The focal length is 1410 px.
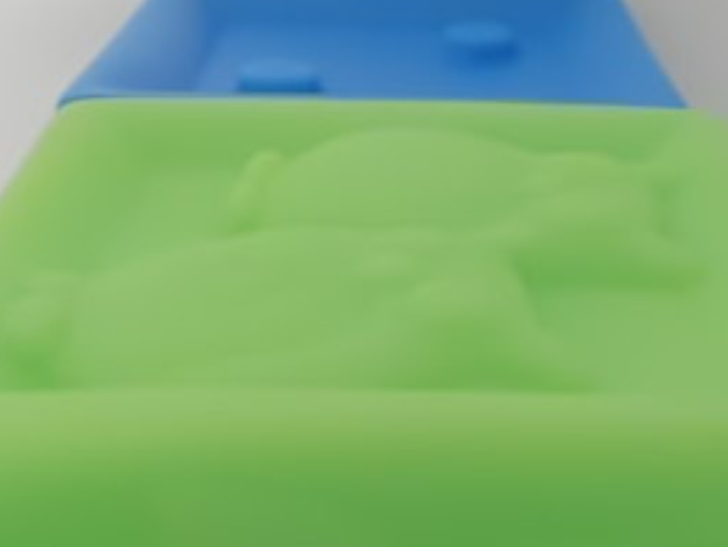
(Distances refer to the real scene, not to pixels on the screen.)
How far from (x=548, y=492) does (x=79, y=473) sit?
24 mm

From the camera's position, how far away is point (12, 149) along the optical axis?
172mm

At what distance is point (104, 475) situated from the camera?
0.07 metres

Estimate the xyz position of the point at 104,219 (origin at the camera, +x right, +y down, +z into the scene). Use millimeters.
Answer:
(-18, -4, 97)

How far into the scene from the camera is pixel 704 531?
7.7 centimetres

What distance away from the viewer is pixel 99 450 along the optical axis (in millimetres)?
74

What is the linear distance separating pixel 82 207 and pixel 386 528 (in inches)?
1.36

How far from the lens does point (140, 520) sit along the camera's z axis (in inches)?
2.97

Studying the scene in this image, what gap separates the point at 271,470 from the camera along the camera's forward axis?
0.245 ft

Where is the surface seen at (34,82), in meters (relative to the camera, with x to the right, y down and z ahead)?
(-0.039, -0.023, 0.169)

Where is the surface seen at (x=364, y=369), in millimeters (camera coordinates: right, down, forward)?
(0, 5, 80)

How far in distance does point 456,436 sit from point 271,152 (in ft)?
0.12

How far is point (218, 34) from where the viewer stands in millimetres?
150

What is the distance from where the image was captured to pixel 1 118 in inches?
6.74

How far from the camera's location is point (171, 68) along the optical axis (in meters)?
0.14
